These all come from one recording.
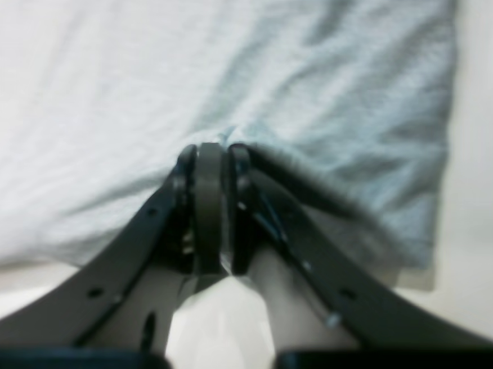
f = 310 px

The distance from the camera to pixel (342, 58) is 18.7 centimetres.
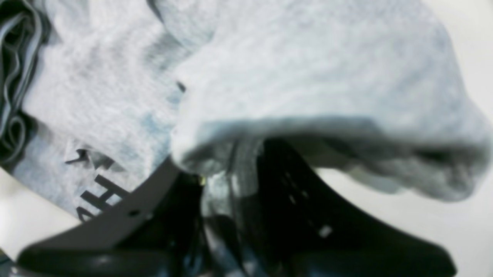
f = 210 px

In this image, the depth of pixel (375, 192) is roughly 12.0 centimetres.
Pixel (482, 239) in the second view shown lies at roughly 11.4 centimetres from the camera.
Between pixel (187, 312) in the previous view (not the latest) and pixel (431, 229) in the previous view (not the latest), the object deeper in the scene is pixel (187, 312) in the previous view (not the latest).
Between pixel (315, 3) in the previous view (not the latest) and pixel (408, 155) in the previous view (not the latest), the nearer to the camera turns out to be pixel (408, 155) in the previous view (not the latest).
